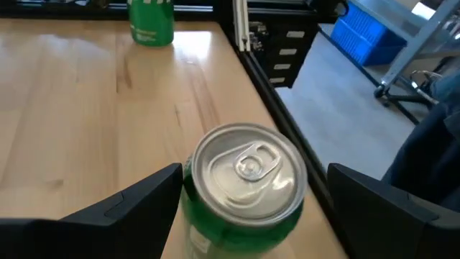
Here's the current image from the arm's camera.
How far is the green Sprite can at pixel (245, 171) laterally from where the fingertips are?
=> 0.4 centimetres to the left
